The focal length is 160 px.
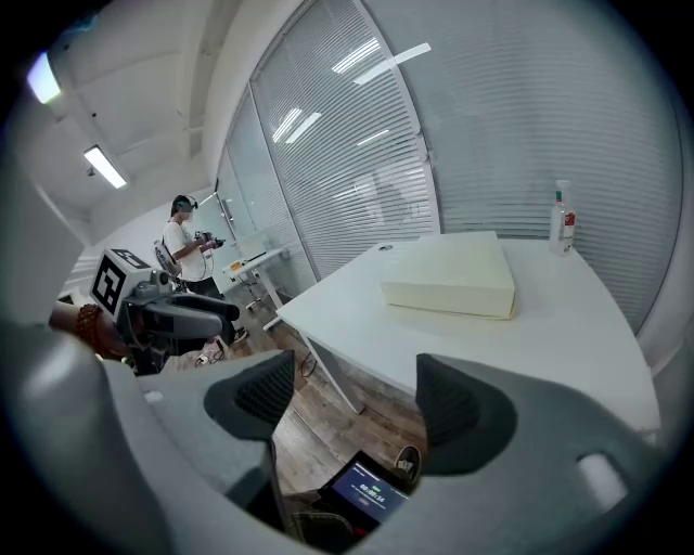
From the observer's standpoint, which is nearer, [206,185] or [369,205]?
[369,205]

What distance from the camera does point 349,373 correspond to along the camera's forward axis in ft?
3.380

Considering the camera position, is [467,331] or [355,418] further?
[355,418]

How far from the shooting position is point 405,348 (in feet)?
0.817

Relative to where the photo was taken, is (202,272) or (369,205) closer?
(369,205)

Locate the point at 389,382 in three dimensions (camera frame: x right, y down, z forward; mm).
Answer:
(62, 163, 216)

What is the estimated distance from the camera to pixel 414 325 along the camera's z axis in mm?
287

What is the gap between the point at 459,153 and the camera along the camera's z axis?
452mm

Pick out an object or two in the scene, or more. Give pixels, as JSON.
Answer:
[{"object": "person", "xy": [190, 244]}, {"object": "small lit screen", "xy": [369, 497]}]

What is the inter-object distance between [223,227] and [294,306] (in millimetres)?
4029

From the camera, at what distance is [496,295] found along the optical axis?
209 millimetres

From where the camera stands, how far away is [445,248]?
38.9cm

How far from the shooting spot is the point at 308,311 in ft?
1.452

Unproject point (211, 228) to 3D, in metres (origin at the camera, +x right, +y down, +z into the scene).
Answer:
(-3.117, -1.035, 3.039)

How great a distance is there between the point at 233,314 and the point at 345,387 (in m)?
0.664

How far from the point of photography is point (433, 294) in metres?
0.282

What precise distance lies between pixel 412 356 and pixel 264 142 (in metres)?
1.700

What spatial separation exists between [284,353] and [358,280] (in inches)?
17.64
